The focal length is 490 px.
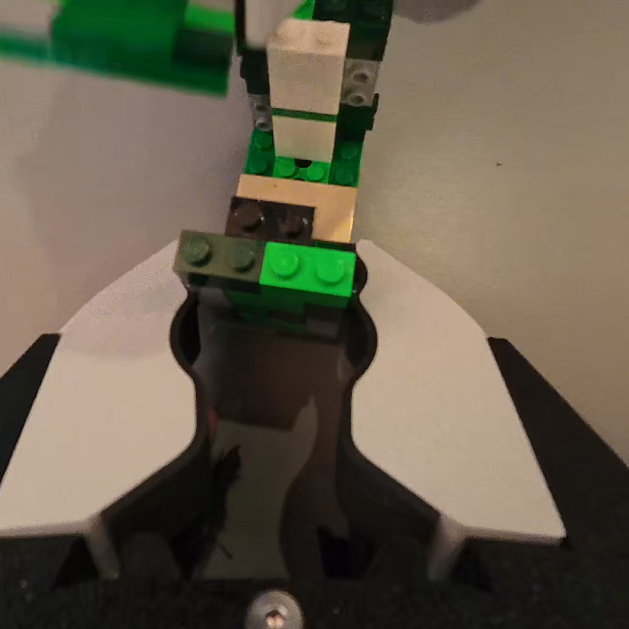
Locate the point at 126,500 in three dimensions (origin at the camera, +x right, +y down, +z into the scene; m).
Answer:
(-0.025, 0.024, 0.064)

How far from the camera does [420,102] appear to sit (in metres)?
0.16

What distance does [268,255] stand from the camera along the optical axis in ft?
0.28

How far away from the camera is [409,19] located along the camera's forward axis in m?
0.17

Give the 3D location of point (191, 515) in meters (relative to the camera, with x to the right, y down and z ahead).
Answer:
(-0.020, 0.031, 0.077)

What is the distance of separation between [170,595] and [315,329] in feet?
0.26

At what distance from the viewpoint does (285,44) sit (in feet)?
0.31

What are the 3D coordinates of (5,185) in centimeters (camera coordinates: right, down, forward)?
(-10.4, -4.3, 15.3)

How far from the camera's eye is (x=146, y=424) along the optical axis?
75 mm

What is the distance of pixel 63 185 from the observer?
153 millimetres

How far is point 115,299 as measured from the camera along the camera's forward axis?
99 millimetres

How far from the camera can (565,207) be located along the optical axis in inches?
5.96

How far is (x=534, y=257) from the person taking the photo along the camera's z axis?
14.8 centimetres
